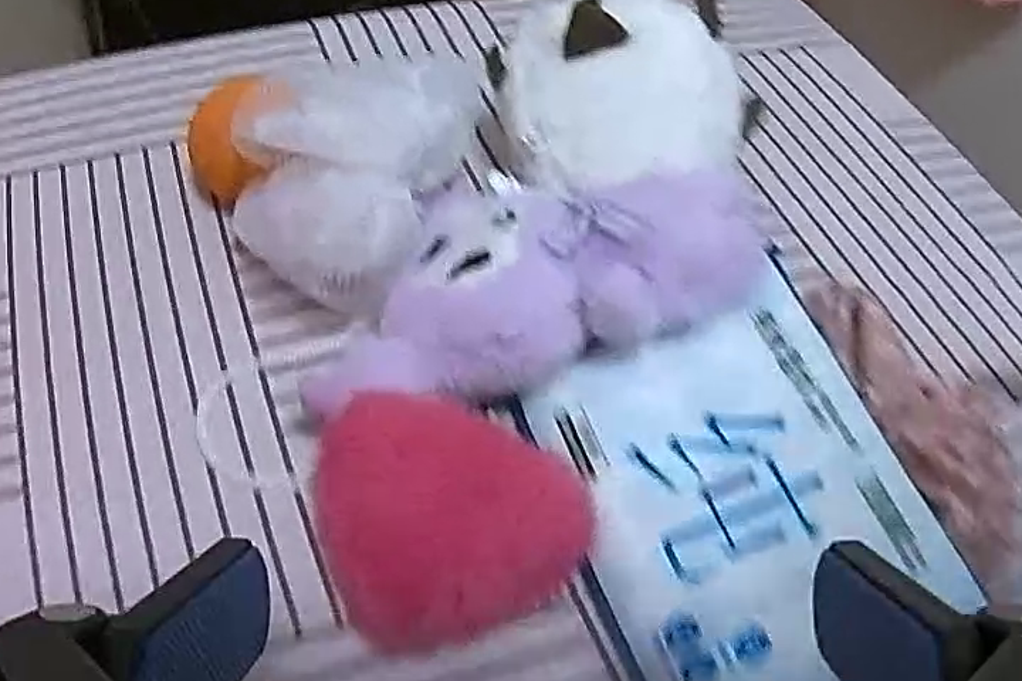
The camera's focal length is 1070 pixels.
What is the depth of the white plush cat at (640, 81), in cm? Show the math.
True size ≈ 7.6 cm
Opposite edges: (494, 100), (737, 69)
Apparent size = √((737 - 494)² + (100 - 69)²) = 245 px
Depth = focal length · true size / apparent size = 1070 · 7.6 / 245 = 33.2 cm
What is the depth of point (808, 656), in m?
0.213
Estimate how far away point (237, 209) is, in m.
0.296
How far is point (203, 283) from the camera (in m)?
0.315
